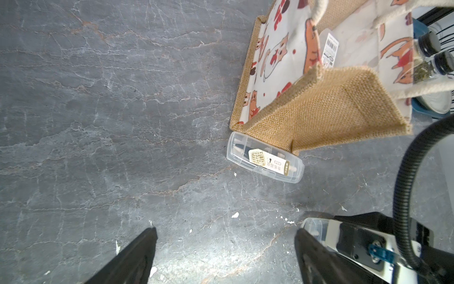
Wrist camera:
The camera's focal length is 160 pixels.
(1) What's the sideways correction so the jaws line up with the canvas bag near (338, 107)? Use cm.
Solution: right: 12.7 centimetres
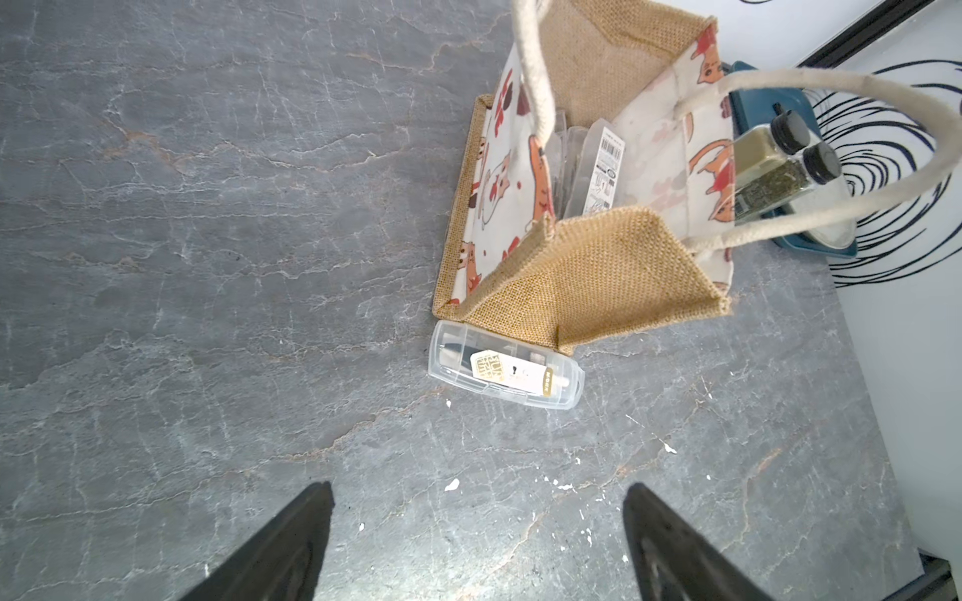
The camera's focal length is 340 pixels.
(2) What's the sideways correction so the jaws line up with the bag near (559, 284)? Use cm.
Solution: right: 6.2 centimetres
